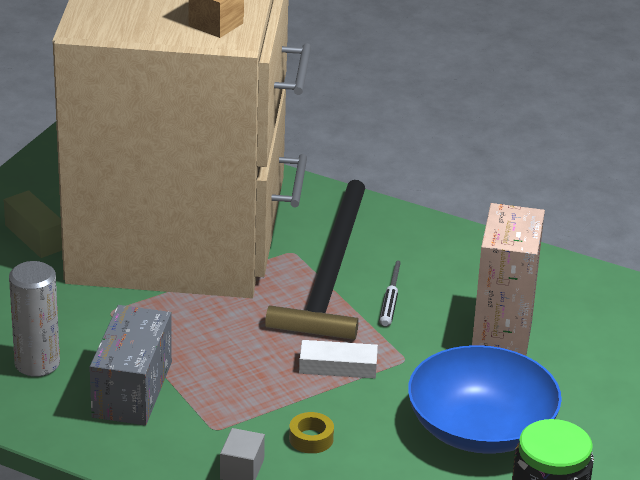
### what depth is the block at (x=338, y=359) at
2.40 m

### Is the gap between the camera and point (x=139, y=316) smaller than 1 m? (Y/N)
N

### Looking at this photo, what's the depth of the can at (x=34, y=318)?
2.33 m

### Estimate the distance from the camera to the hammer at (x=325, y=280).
2.52 m

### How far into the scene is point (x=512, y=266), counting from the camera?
2.35 m

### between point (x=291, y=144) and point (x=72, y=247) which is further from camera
point (x=291, y=144)

